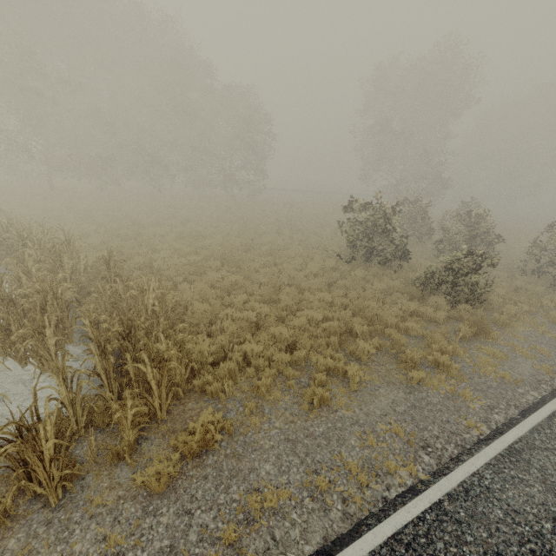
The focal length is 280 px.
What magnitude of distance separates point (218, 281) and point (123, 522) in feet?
26.8

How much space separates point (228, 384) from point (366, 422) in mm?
2960

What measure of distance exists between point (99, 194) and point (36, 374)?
86.0ft

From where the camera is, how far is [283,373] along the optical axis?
6.59 metres

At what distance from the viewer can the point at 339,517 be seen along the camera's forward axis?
400cm

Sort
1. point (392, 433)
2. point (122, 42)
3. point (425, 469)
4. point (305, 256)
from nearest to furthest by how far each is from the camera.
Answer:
point (425, 469) < point (392, 433) < point (305, 256) < point (122, 42)

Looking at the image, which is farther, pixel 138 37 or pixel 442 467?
pixel 138 37

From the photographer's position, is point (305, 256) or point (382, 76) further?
point (382, 76)

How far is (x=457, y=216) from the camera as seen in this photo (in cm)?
1686

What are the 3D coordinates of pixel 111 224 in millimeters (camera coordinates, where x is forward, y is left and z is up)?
(17406, 10417, 3345)

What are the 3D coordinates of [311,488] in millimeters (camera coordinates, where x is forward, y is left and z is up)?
(4352, -524, -3298)

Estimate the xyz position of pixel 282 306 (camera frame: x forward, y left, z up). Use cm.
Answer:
(939, -16, -95)

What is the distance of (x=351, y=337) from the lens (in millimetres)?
8750

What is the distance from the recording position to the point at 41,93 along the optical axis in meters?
18.8

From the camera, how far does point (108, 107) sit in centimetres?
2889

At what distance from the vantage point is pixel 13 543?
345 centimetres

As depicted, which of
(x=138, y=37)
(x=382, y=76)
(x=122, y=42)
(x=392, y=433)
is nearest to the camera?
(x=392, y=433)

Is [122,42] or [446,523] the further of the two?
[122,42]

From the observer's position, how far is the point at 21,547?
3414 mm
